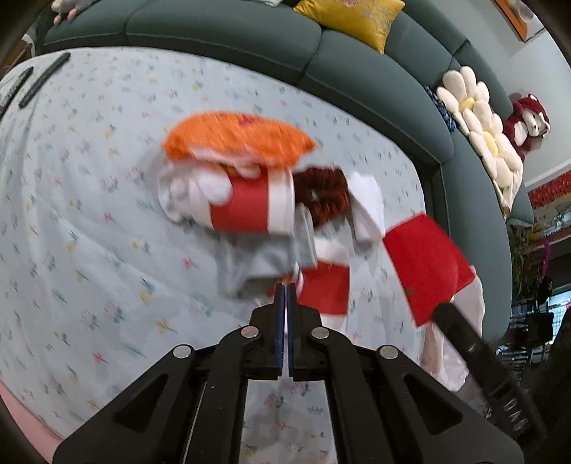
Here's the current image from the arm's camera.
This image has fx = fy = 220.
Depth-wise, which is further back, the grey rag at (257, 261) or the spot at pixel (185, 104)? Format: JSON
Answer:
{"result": "spot at pixel (185, 104)"}
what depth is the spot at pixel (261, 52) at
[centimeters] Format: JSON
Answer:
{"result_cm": 50.6}
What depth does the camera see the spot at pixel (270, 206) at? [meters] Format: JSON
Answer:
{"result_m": 0.172}
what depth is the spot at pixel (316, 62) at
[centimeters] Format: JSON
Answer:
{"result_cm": 53.4}
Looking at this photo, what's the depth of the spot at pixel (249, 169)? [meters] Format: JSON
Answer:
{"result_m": 0.166}
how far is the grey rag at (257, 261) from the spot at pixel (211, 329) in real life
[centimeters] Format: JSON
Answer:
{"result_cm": 7.6}
